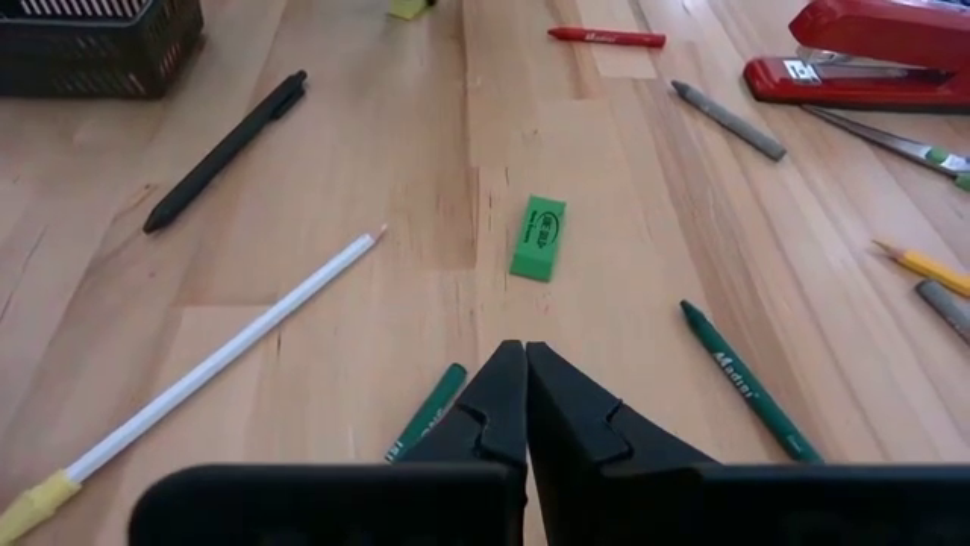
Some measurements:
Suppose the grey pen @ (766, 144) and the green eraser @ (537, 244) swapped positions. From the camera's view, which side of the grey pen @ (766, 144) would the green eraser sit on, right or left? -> right
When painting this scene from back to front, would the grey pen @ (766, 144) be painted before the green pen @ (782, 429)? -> yes
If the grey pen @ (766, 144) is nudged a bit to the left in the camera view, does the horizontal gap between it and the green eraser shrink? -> yes
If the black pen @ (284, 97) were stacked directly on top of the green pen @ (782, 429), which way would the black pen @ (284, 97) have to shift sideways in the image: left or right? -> right
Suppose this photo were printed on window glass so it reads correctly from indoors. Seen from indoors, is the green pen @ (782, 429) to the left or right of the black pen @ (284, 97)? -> right
